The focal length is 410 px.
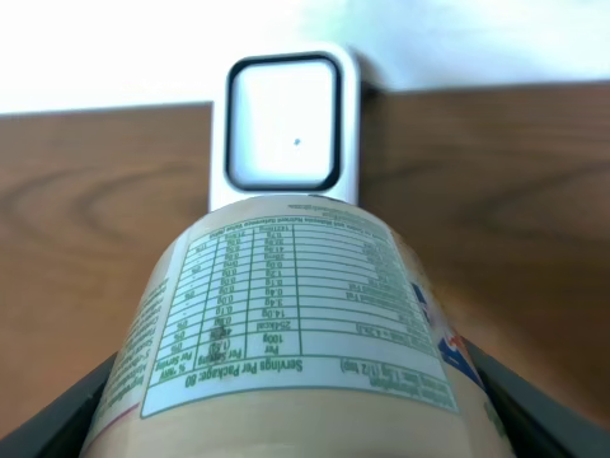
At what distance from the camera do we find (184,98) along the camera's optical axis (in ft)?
1.12

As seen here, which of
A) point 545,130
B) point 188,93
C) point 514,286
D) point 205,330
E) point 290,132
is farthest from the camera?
point 188,93

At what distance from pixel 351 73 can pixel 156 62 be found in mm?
158

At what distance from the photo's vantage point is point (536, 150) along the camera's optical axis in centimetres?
29.6

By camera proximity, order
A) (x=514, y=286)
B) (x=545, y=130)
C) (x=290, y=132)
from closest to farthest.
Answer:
(x=290, y=132), (x=514, y=286), (x=545, y=130)

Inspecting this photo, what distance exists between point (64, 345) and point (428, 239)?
0.900 feet

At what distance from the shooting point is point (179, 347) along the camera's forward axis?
0.06m

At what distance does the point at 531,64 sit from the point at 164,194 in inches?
11.07

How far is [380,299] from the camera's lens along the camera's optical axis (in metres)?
0.07

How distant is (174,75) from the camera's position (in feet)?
1.04

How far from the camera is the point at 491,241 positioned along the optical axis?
0.910 ft

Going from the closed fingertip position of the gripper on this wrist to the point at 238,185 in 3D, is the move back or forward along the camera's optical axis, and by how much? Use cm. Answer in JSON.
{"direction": "forward", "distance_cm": 14.6}

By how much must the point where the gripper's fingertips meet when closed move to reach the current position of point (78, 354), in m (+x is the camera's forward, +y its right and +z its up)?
(0.196, -0.160, -0.057)

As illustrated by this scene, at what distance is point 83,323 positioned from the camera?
0.983ft

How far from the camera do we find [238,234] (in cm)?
8.3

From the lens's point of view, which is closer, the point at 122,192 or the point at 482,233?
the point at 482,233

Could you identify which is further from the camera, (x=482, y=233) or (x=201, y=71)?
(x=201, y=71)

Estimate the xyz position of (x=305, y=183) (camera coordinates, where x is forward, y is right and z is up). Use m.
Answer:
(0.234, 0.000, 0.026)

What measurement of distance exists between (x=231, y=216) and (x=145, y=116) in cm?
32.0

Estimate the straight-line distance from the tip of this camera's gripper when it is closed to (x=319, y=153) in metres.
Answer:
0.16

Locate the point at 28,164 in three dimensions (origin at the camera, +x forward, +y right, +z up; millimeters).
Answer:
(367, -258, 60)

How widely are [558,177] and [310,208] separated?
26.1 centimetres

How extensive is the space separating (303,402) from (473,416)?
0.089 ft

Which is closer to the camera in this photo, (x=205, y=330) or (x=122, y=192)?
(x=205, y=330)

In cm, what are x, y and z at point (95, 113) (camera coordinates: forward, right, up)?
(37.6, -19.7, 10.9)

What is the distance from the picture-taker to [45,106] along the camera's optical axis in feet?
1.22

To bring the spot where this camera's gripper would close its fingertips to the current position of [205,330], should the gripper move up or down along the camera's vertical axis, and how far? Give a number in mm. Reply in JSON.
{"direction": "up", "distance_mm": 18}
